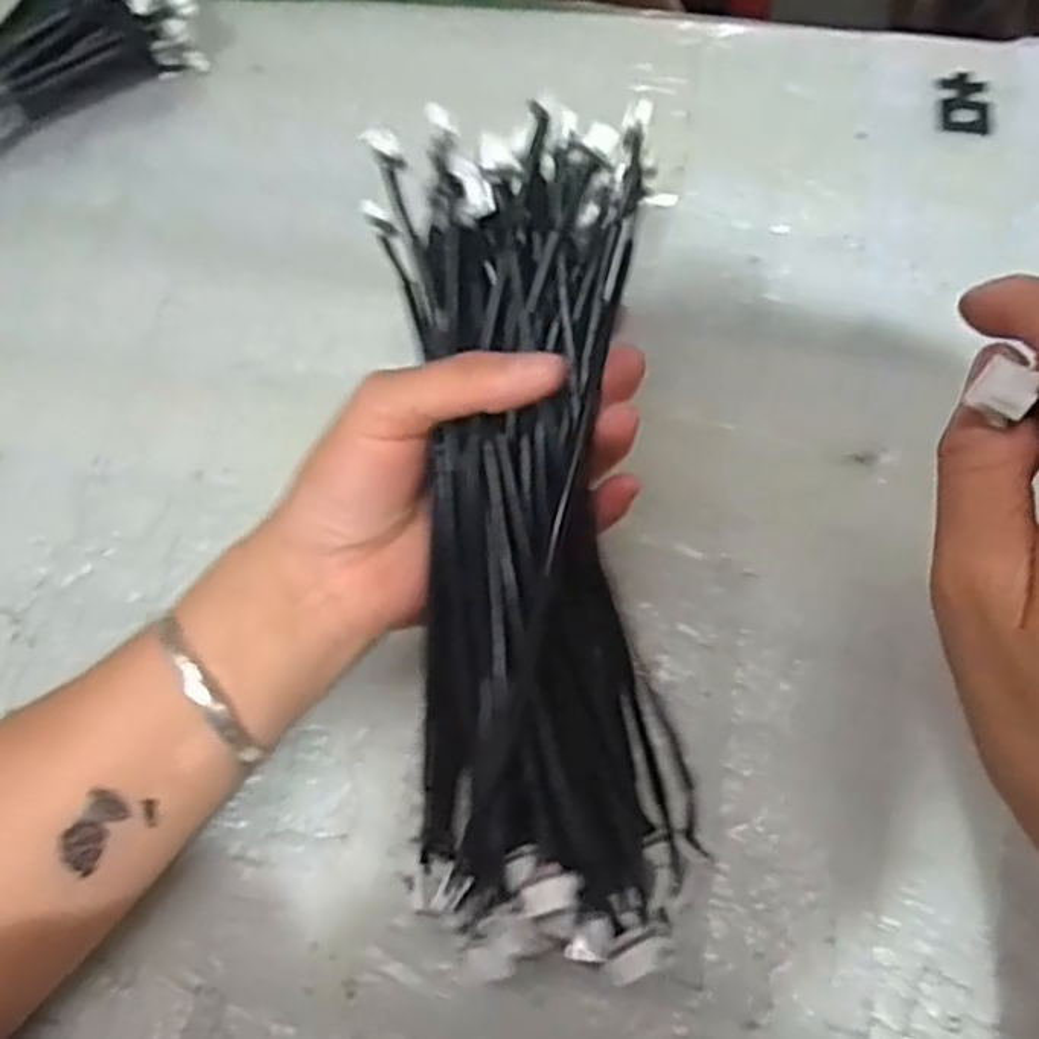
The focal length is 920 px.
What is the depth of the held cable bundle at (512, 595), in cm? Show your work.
Endpoints: (551, 105), (618, 986)
Real size ≈ 28.4 cm
Size in the image = sqrt((618 - 551)^2 + (986 - 105)^2) = 884 px
Distance from the camera = focal length * real size / size in the image = 920 * 28.4 / 884 = 29.6 cm
